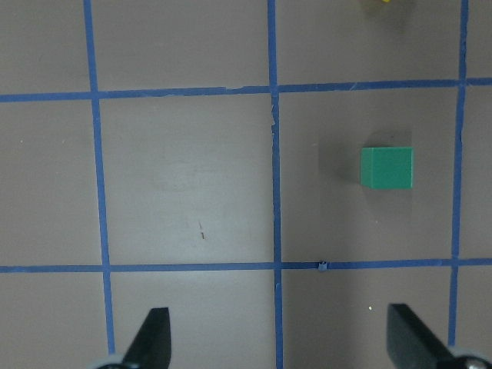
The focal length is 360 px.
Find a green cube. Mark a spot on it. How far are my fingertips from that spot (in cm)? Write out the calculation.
Where the fingertips would meet: pixel (275, 313), depth: about 16.0 cm
Green cube: pixel (387, 167), depth: about 42.3 cm
Ahead = object depth - fingertip depth = 42.3 - 16.0 = 26.3 cm
Right of the fingertips: about 15.2 cm
Down from the fingertips: about -8.0 cm
Straight-line distance = sqrt(ahead^2 + right^2 + down^2) = sqrt(26.3^2 + 15.2^2 + (-8.0)^2) = 31.4 cm
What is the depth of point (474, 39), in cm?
45.1
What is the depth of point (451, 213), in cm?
47.6
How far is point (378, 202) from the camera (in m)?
0.48
